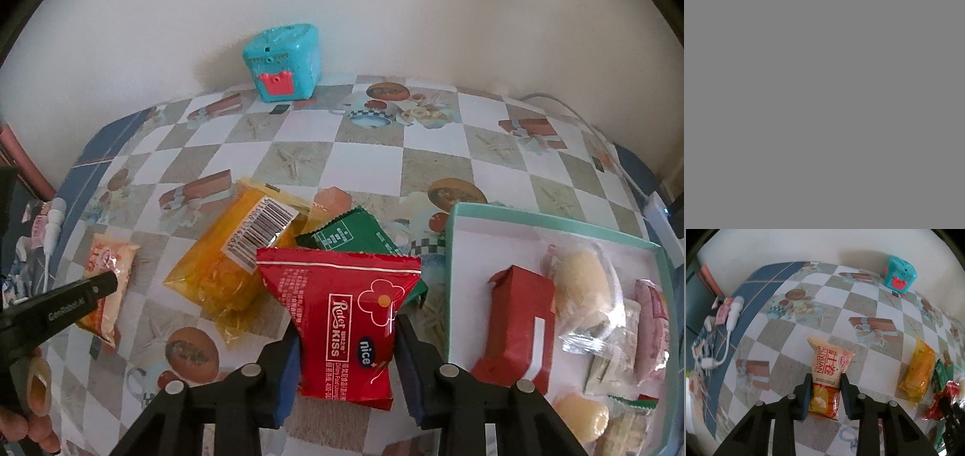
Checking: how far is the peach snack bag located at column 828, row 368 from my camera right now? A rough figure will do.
105 millimeters
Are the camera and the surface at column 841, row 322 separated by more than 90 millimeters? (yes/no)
yes
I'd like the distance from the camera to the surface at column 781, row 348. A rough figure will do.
171 millimeters
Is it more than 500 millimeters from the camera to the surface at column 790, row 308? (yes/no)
no
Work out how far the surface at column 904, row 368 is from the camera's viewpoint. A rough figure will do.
146 millimeters
